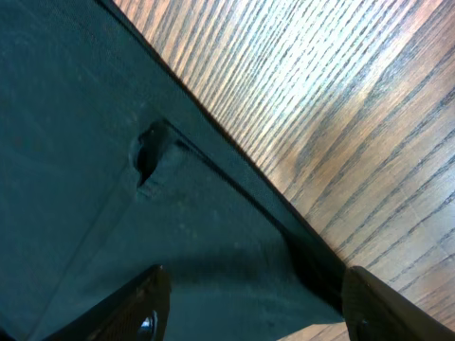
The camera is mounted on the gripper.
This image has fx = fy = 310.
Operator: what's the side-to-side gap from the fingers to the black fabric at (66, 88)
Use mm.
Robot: Left: 118 millimetres
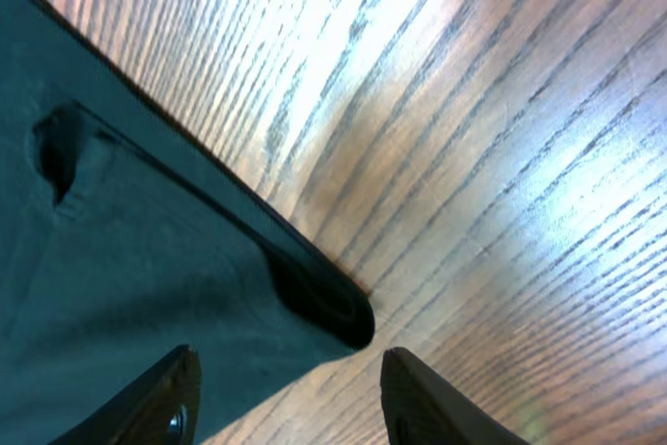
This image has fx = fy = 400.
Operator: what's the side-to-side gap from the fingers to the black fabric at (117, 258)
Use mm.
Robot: Left: 80 millimetres
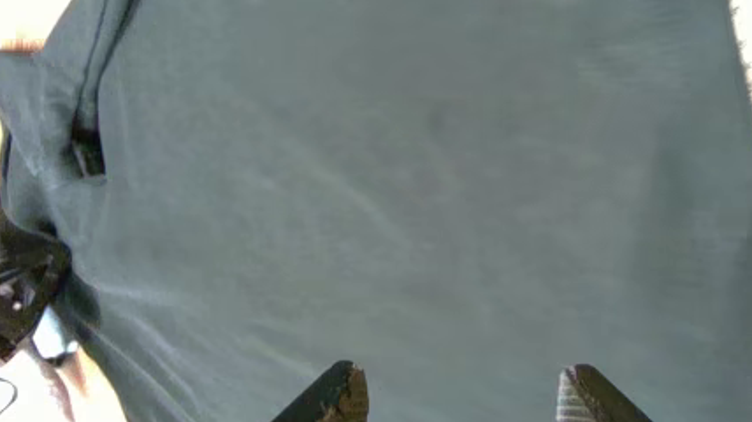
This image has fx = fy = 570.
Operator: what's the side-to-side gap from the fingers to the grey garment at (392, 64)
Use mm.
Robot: Left: 26 millimetres
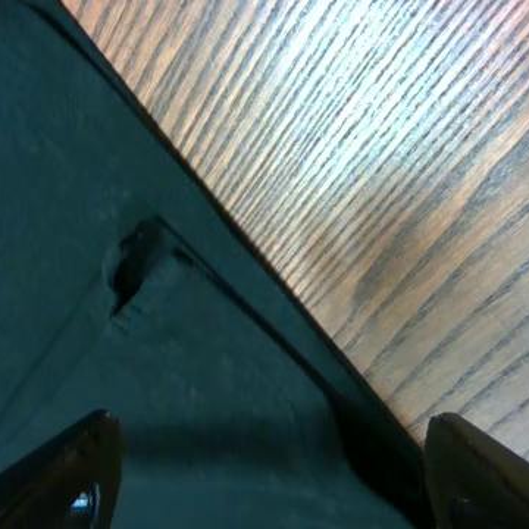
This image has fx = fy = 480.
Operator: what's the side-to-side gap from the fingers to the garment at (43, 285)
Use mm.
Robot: Left: 103 millimetres
